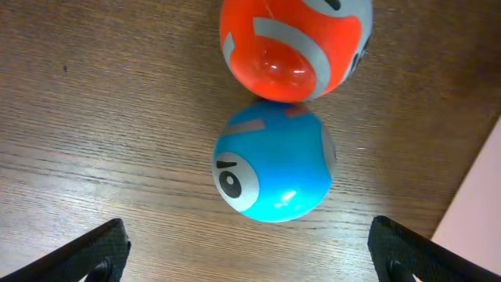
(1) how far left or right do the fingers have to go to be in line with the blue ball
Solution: right 0.010 meters
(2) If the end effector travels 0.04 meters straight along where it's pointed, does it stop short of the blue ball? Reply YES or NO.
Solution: NO
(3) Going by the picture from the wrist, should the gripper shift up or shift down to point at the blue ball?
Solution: up
